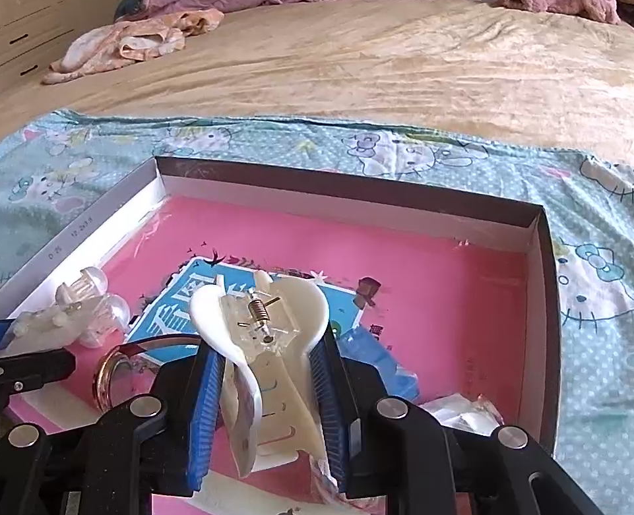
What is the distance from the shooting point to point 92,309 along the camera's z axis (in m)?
0.192

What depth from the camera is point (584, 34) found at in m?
0.736

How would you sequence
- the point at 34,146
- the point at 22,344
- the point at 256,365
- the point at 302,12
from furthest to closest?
the point at 302,12, the point at 34,146, the point at 22,344, the point at 256,365

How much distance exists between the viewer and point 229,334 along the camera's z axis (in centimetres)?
11.6

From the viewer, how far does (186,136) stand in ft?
1.393

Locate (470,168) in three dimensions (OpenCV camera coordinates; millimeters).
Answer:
(132, -73, 323)

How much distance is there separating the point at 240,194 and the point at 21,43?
7.496 feet

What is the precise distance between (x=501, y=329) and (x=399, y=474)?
16.7cm

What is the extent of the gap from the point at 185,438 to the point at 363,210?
8.64 inches

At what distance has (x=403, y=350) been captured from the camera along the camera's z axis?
200mm

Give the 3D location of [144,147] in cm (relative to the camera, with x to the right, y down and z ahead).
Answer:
(-19.3, -12.4, 41.5)

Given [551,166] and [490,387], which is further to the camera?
[551,166]

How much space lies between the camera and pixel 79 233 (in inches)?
10.13

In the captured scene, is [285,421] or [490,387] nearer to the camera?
[285,421]

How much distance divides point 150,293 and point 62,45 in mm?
2458

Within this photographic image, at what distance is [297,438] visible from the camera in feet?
0.382

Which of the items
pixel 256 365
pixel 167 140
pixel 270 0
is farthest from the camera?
pixel 270 0

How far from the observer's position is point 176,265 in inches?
10.36

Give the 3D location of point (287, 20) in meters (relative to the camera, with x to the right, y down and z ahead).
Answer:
(-0.065, -0.632, 0.948)

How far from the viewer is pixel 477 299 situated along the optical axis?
0.221 meters

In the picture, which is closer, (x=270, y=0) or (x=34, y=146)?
(x=34, y=146)

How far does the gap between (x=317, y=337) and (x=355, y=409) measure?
42 millimetres

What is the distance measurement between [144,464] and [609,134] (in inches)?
20.30
